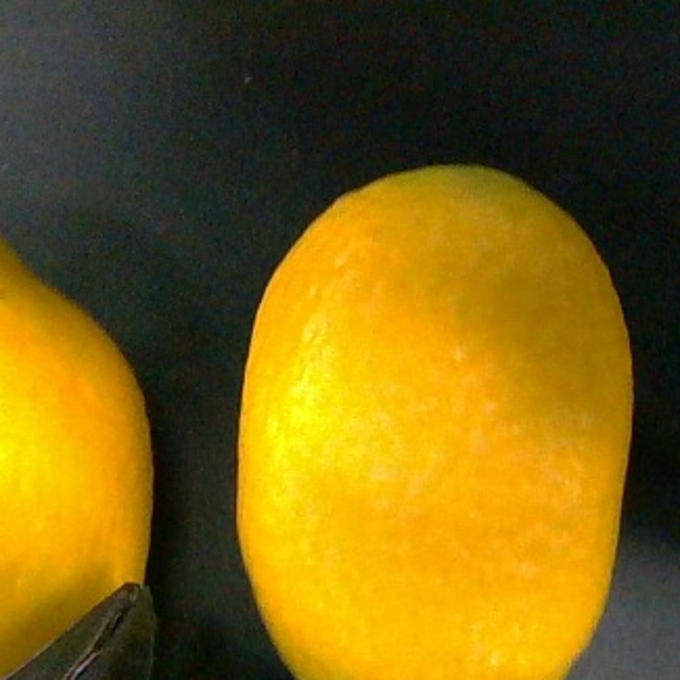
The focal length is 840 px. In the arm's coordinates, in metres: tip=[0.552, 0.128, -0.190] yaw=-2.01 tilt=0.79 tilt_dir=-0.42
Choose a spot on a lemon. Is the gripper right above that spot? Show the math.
Lemon: pixel (436, 463)
Going straight down, the gripper lands at: (482, 617)
Offset right in the picture ≈ -0.005 m
Offset up in the picture ≈ 0.016 m
Picture right, in the arm's axes = (cos(yaw), sin(yaw)) = (cos(-2.01), sin(-2.01)) = (-0.425, -0.905)
Picture up, in the arm's axes = (-sin(yaw), cos(yaw)) = (0.905, -0.425)
Move = offset right · picture right + offset up · picture up = -0.005 · (-0.425, -0.905) + 0.016 · (0.905, -0.425) = (0.017, -0.002) m
Target = tip + move = (0.552, 0.128) + (0.017, -0.002) = (0.569, 0.126) m
Distance to move = √(0.017² + (-0.002)²) = 0.017 m
Lined up (within 0.02 m)? 0.017 < 0.02, so yes
